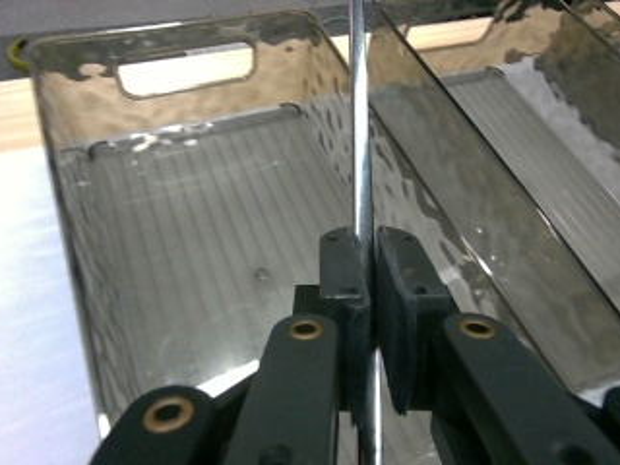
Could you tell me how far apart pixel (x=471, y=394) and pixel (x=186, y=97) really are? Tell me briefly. About 271 millimetres.
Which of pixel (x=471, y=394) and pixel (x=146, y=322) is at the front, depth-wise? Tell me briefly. Pixel (x=471, y=394) sits closer.
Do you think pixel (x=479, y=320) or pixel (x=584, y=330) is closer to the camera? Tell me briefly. Pixel (x=479, y=320) is closer to the camera.
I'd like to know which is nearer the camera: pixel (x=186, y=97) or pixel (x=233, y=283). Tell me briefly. Pixel (x=233, y=283) is nearer.
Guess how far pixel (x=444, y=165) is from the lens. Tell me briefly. Roughly 254 millimetres.
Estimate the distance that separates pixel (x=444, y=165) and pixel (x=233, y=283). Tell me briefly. I'd say 145 millimetres.
